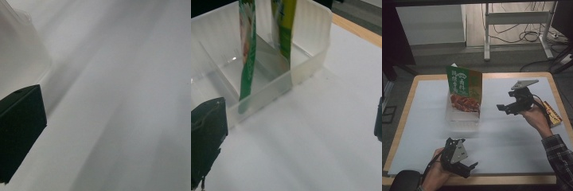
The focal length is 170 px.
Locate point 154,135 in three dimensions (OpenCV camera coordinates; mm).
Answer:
(44, 30, 123)

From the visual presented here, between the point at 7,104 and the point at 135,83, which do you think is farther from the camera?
the point at 135,83

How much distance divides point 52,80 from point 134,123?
9.8 cm

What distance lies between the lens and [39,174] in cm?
13.7

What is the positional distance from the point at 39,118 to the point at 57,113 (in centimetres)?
7.4

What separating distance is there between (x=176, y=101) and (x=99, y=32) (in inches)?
4.80

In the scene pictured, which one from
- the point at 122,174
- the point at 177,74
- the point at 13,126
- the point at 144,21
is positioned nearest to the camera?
the point at 13,126

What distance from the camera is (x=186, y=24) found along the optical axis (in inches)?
6.67

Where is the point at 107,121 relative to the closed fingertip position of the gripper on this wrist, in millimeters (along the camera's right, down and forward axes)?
(-8, 26, 35)

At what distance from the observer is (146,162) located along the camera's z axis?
0.381 ft

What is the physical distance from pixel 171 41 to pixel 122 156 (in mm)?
121

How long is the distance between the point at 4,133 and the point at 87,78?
0.11 metres

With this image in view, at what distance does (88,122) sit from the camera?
14.6cm

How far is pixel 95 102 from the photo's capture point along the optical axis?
0.508 feet

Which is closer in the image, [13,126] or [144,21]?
[13,126]

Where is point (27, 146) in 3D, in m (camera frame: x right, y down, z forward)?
(-0.029, 0.022, 0.079)

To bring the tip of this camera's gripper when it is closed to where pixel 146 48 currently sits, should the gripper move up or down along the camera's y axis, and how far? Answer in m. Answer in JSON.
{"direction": "up", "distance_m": 0.043}

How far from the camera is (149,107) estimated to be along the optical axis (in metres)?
0.14

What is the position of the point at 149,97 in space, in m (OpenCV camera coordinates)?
(0.045, 0.002, 0.141)

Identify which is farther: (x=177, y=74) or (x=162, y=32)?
(x=162, y=32)

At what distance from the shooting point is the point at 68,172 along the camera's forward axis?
0.13m

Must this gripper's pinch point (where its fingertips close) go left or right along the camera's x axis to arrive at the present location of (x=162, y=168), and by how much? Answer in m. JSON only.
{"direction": "right", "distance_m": 0.026}

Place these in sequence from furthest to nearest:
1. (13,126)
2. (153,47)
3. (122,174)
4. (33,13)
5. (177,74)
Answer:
1. (33,13)
2. (153,47)
3. (177,74)
4. (122,174)
5. (13,126)

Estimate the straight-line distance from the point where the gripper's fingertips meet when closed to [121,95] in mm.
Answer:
44

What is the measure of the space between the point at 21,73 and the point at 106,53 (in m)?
0.08

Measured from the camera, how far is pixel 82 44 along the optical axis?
0.657 ft

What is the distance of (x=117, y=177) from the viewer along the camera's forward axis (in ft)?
0.39
